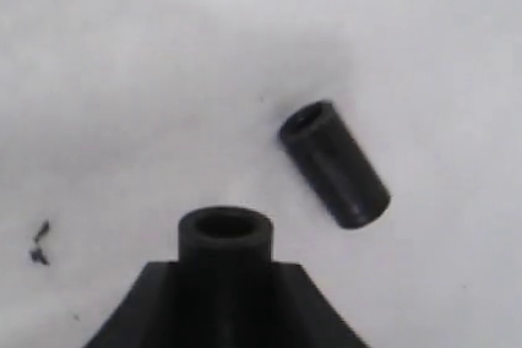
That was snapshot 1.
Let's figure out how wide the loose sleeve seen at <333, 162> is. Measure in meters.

Somewhere near 0.020 metres.

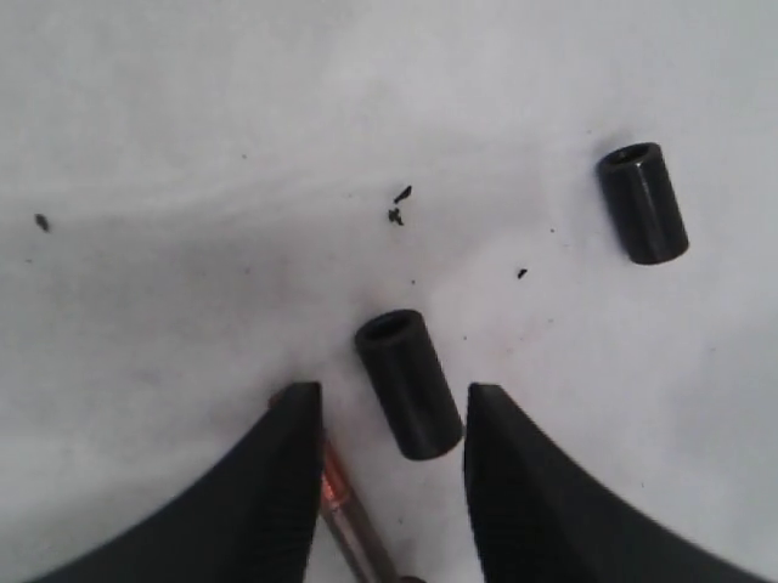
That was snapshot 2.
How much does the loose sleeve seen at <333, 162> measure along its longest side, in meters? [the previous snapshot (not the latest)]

0.044 metres, roughly.

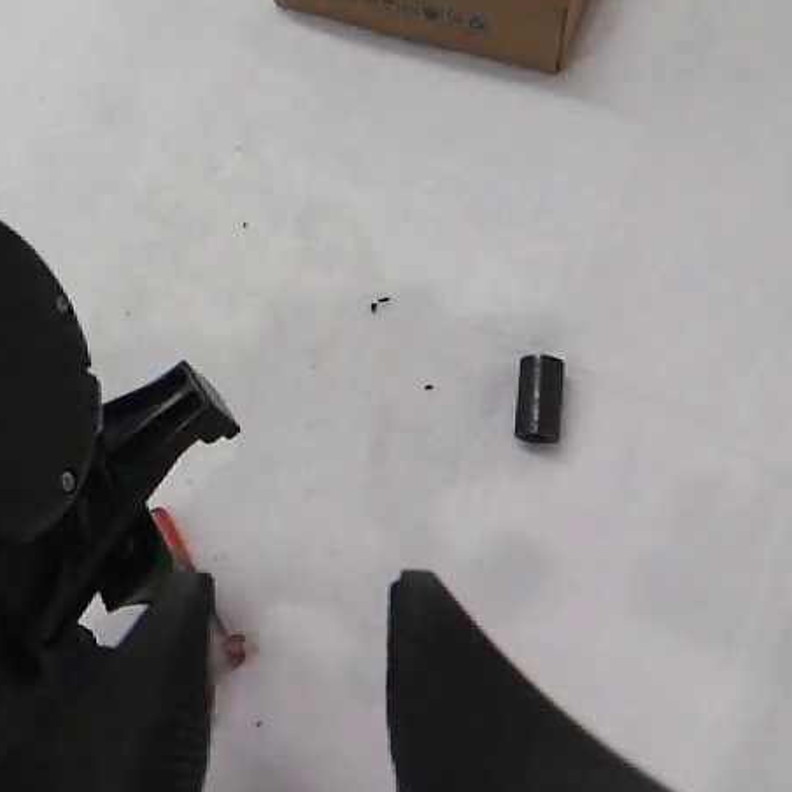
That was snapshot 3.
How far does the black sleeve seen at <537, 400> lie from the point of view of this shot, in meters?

About 0.336 metres.

